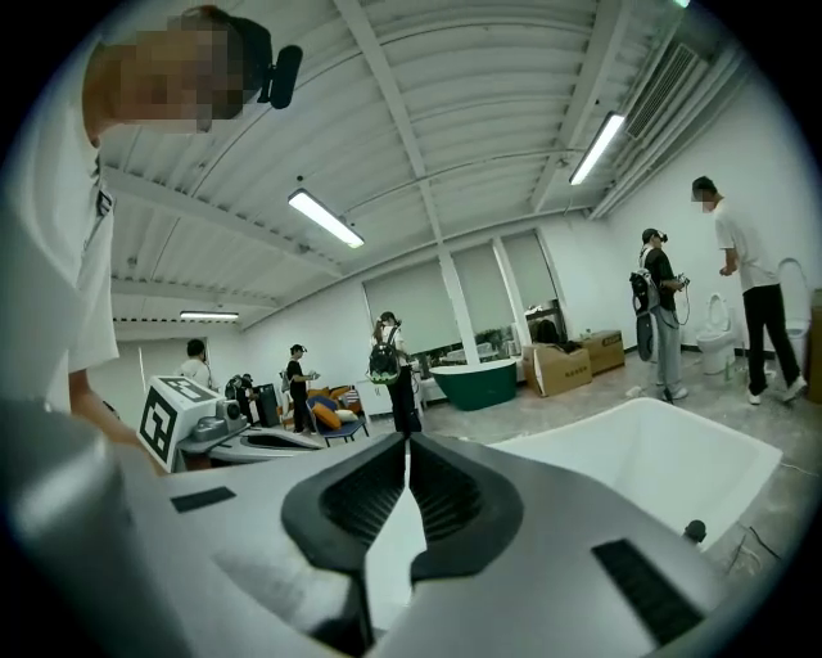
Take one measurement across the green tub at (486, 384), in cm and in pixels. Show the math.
True size: about 102.8 cm
Edges: (441, 390), (515, 381)
Apparent size = sqrt((515 - 441)^2 + (390 - 381)^2) = 75 px
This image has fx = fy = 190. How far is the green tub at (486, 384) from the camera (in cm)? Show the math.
Depth = focal length * true size / apparent size = 190 * 102.8 / 75 = 260.4 cm
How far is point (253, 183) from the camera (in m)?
1.168
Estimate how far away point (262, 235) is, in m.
1.732
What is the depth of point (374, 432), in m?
2.580
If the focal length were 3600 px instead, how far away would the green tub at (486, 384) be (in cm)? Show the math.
Depth = focal length * true size / apparent size = 3600 * 102.8 / 75 = 4934.4 cm
